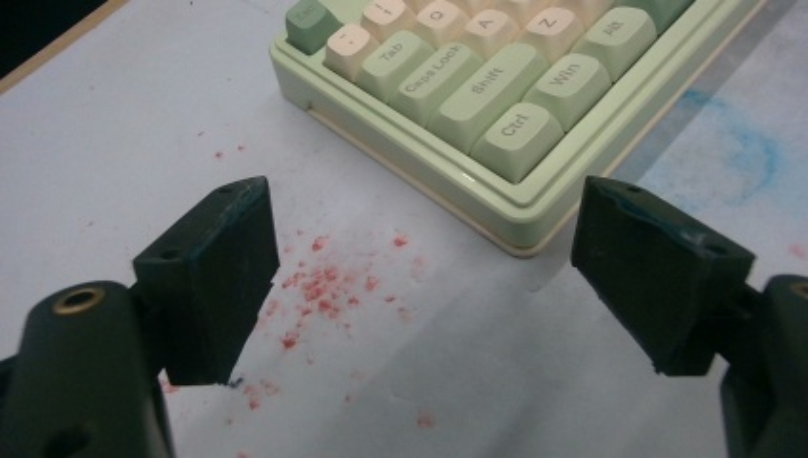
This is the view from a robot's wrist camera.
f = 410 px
[INFO] the Ctrl key @ (523, 136) span across (cm): 2.2
[INFO] depth reading for the keyboard @ (500, 96) (cm): 12.6
